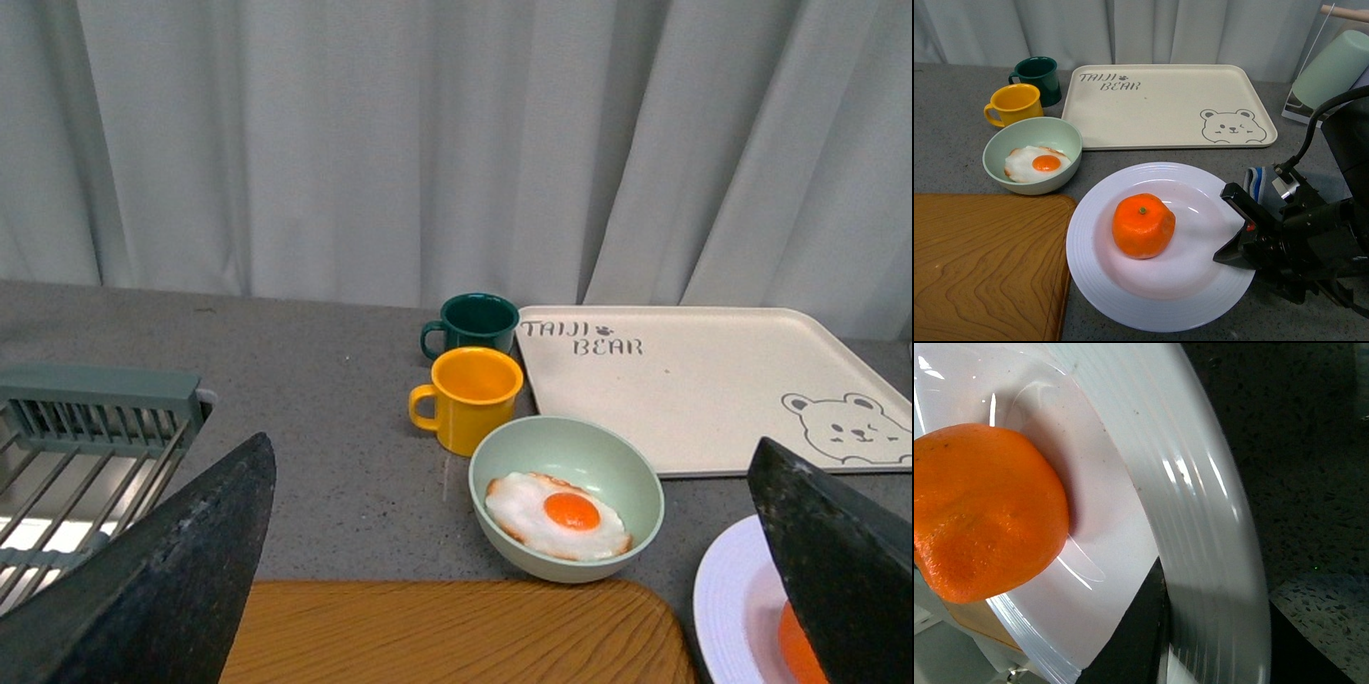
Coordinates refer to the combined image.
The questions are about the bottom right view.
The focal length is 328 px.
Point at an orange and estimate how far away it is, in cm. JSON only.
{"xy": [981, 513], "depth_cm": 11.4}
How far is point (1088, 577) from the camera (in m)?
0.163
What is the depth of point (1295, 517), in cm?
10.1
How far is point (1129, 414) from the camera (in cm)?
6.4
